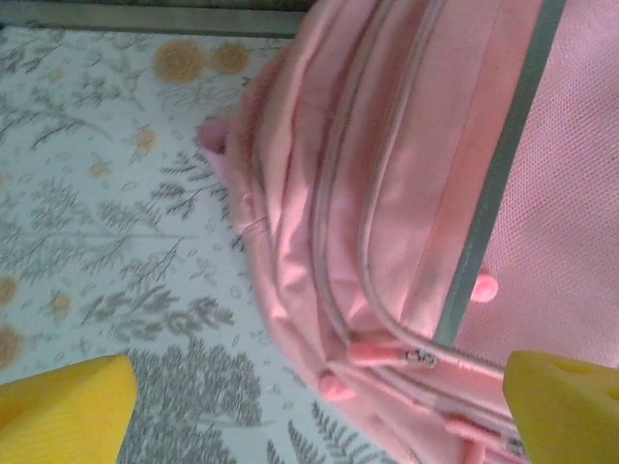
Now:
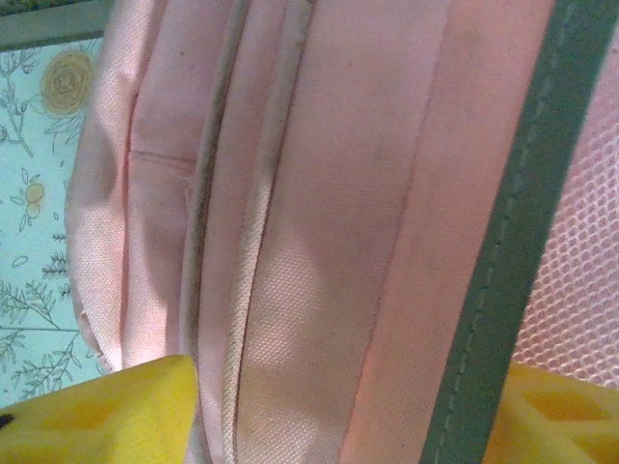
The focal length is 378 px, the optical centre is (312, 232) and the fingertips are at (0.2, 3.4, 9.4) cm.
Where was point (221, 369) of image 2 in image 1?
[363, 198]
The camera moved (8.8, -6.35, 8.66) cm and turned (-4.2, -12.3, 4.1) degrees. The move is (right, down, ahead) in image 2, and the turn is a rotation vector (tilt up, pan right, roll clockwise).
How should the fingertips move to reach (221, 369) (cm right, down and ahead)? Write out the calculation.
In image 1: (363, 198)
Lens distortion: small
Corrected for the turn = (363, 198) rotated by (4.2, 12.3, -4.1) degrees = (447, 160)
Disparity in x = 447 − 221 = 226 px
Pixels from centre = 447 − 312 = 135 px
Depth = (focal length × move right − pixels from centre × move ahead) ÷ disparity = (378 × 8.8 − 135 × 8.66) ÷ 226 = (3326.4 − 1169.1) ÷ 226 = 2157.3 ÷ 226 = 9.5 cm
Right of the camera = (x − centre x) × depth ÷ focal length = (221 − 312) × 9.5 ÷ 378 = -2.3 cm
Down from the camera = (y − centre y) × depth ÷ focal length = (369 − 232) × 9.5 ÷ 378 = 3.4 cm
From the fingertips = (right, down, depth) − fingertips = (-2.3, 3.4, 9.5) − (0.2, 3.4, 9.4) = (-2.5, 0.0, 0.1) cm
Between the fingers? maybe
